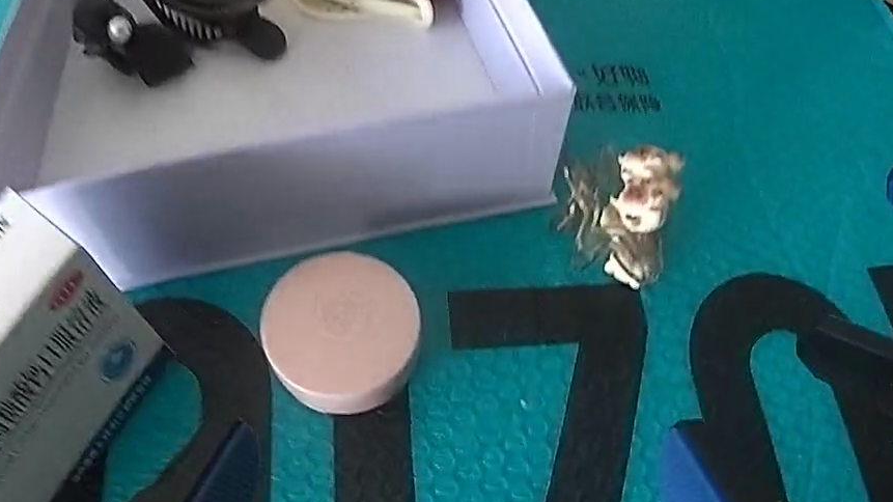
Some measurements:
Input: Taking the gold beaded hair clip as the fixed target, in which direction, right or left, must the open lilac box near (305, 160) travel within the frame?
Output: right
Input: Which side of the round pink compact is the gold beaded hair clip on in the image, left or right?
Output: right
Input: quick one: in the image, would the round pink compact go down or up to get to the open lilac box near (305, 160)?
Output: up
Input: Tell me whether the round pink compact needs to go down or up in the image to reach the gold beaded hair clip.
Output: up
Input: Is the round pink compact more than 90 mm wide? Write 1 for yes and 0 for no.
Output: 0
